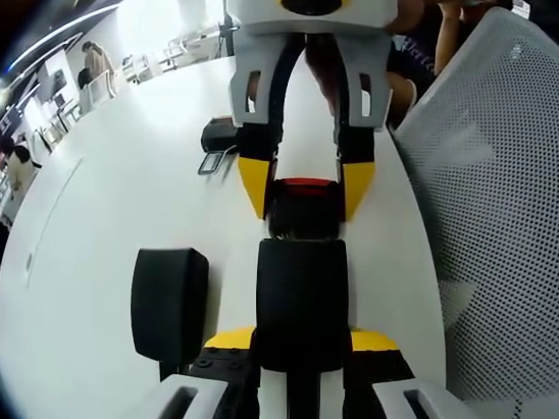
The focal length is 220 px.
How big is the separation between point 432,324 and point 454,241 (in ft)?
0.237

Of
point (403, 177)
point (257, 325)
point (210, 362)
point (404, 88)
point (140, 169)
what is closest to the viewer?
point (210, 362)

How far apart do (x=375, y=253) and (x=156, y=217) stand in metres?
0.181

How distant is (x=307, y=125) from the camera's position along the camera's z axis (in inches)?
8.87

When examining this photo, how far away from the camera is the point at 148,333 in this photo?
9.5cm

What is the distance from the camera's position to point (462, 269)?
4.57 inches

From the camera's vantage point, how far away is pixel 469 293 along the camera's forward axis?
0.338ft

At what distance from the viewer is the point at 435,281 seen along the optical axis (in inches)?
4.72

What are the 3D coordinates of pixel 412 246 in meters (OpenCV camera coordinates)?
(0.099, 0.026, 0.137)

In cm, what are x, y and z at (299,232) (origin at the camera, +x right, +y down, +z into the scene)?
(1.3, 1.5, 13.9)

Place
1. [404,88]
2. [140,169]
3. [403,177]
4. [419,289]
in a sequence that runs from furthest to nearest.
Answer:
[404,88] → [140,169] → [403,177] → [419,289]

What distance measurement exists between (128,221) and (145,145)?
12.5 cm

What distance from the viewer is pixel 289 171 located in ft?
0.609

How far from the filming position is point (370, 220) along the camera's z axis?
15.2 cm

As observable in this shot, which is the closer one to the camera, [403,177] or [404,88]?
[403,177]

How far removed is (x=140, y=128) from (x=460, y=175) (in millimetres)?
412

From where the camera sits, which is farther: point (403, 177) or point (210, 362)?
point (403, 177)

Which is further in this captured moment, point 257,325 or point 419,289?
point 419,289

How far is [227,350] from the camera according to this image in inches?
2.98

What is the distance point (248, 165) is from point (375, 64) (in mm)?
104

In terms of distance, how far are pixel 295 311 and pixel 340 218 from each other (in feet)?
0.256

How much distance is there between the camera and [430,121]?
0.556 feet

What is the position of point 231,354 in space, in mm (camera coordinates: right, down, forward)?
(-21, 59, 73)
